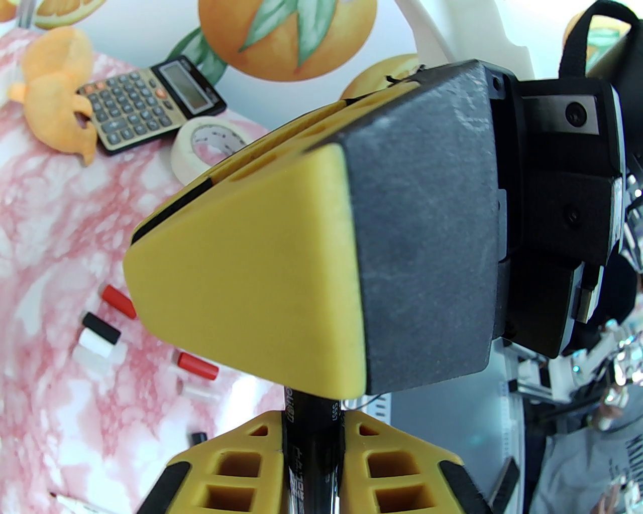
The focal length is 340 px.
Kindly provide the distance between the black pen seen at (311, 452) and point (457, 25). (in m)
Roughly 0.130 meters.
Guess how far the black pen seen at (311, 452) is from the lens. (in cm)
Roughly 8.2 centimeters.
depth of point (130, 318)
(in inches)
Roughly 10.9 inches.
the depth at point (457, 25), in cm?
Roughly 7.4 centimeters.
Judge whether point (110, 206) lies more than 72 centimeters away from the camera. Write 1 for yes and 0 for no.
0
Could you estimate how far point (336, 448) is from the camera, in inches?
Roughly 3.3 inches.
